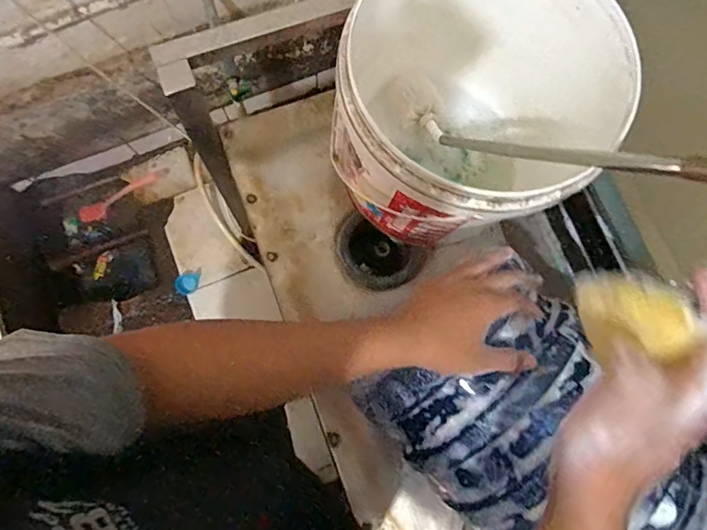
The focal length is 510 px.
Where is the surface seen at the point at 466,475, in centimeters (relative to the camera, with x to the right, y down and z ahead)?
(11.4, 21.2, 54.2)

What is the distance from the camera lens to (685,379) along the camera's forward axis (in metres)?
0.30

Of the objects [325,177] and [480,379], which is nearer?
[480,379]

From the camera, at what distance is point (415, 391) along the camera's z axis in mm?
519

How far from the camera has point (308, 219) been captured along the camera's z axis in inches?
30.35

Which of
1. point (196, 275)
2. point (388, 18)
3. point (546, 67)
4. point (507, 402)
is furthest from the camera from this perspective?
point (196, 275)

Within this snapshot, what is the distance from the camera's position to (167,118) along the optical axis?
4.145 ft

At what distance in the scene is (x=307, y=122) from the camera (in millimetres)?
776

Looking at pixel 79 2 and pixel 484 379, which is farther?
pixel 79 2

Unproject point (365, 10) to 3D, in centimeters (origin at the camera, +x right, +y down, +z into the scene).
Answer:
(1.2, -28.8, 55.2)

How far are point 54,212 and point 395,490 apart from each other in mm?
1266

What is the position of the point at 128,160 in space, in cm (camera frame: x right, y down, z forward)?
(-67.7, -31.9, 147.7)

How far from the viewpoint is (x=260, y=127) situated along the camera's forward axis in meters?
0.78

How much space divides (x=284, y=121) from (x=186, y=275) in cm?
76.5

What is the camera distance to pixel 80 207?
4.890 feet

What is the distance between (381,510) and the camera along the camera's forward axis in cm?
72.2

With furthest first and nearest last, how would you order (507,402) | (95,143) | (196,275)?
1. (196,275)
2. (95,143)
3. (507,402)

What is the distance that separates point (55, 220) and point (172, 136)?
42.8cm

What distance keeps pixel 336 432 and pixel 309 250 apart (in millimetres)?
261

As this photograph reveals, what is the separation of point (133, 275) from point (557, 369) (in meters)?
1.36

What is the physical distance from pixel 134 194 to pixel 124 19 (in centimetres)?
61.2

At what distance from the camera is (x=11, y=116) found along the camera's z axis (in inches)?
42.06

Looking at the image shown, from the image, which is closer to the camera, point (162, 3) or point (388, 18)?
point (388, 18)
